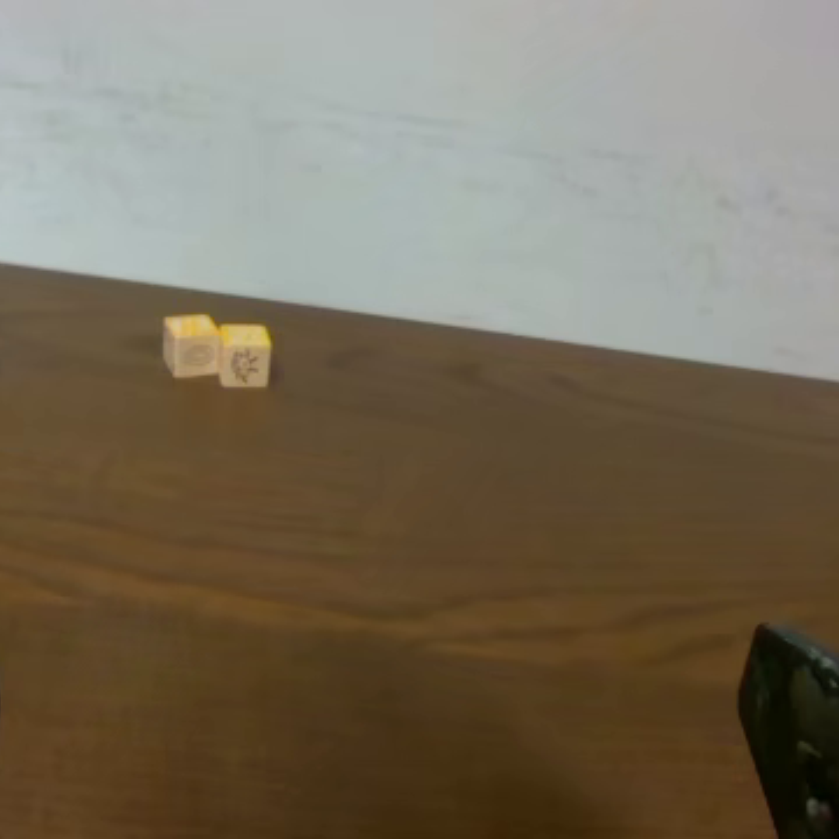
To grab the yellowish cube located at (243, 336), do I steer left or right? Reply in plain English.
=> To line up with the yellowish cube located at (243, 336), the gripper must shift left.
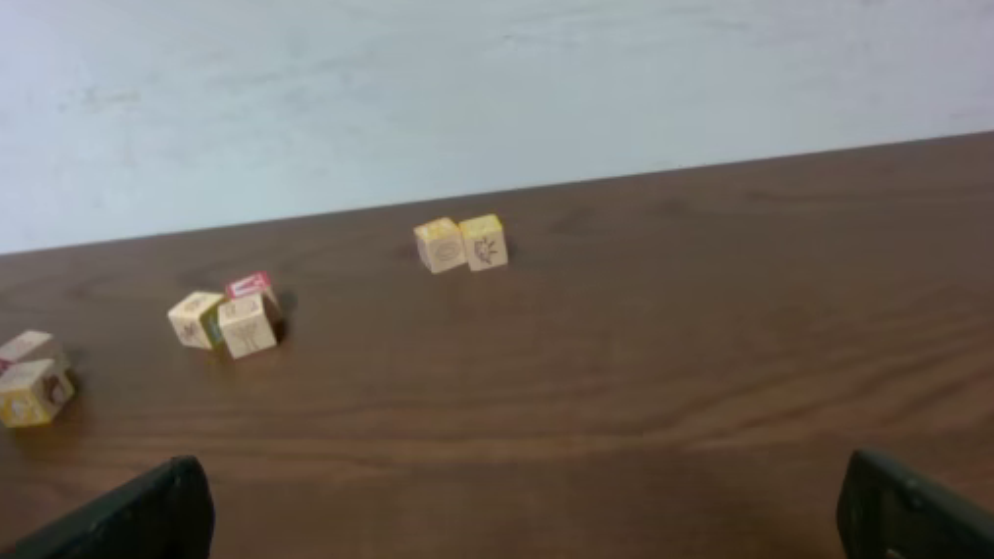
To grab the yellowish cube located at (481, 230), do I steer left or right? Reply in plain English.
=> To line up with the yellowish cube located at (481, 230), the gripper must shift left.
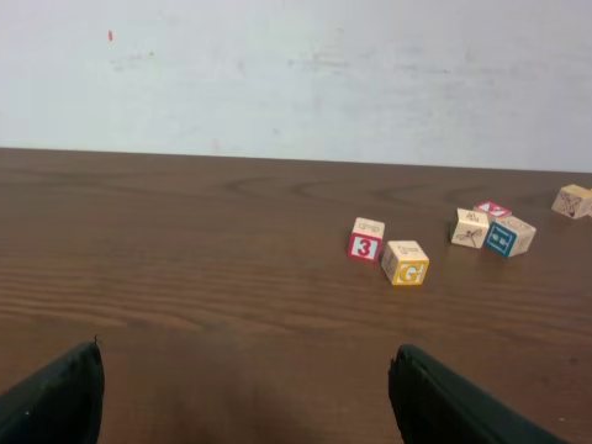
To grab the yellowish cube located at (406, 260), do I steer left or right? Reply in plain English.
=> To line up with the yellowish cube located at (406, 260), the gripper must shift right.
